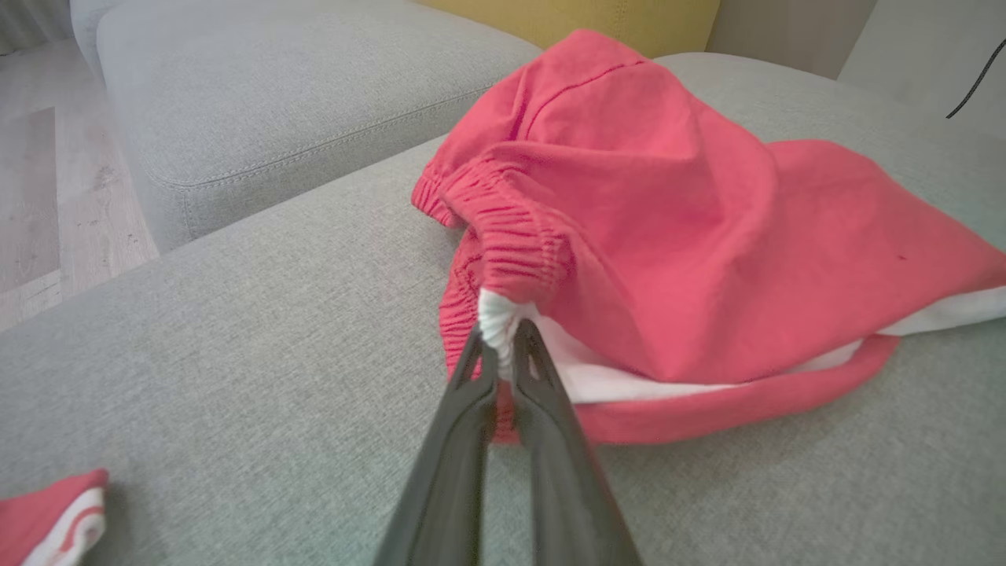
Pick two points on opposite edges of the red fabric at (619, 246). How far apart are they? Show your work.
Real span ≈ 19.5 cm
Edge pixels: (432, 160), (879, 367)
Span in the image = sqrt((879 - 432)^2 + (367 - 160)^2) = 493 px
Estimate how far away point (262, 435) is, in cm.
13.4
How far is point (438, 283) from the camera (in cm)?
18.0
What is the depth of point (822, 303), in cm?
14.1
